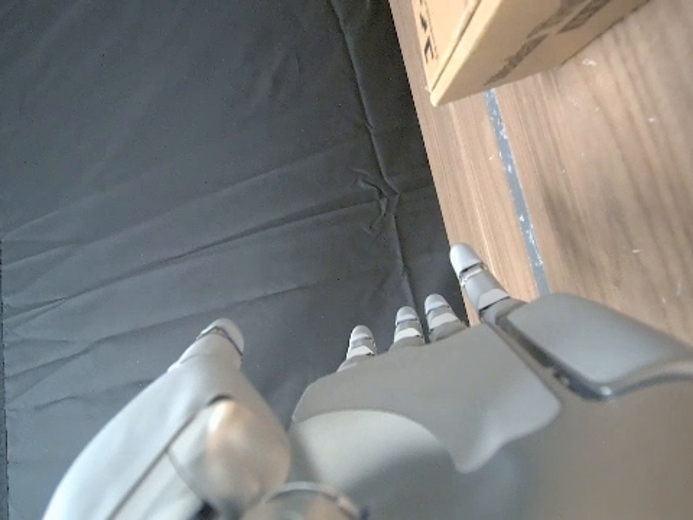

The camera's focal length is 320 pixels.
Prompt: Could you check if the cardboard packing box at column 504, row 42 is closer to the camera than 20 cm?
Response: Yes

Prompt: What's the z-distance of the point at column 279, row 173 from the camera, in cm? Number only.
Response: 56

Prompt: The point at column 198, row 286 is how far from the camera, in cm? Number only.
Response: 56

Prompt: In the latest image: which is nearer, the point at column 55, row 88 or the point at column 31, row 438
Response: point at column 31, row 438

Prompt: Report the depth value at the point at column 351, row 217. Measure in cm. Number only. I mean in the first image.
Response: 54

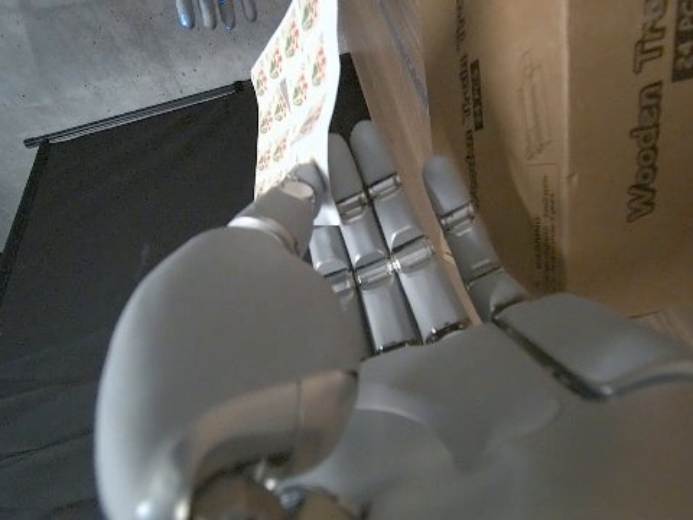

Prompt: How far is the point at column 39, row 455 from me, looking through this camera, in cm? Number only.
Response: 51

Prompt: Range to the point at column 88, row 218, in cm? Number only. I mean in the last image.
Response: 75

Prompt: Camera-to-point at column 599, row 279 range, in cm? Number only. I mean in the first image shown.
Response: 17

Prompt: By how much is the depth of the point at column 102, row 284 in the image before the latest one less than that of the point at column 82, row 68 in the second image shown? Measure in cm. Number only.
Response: 32

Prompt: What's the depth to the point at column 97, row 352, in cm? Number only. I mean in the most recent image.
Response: 59

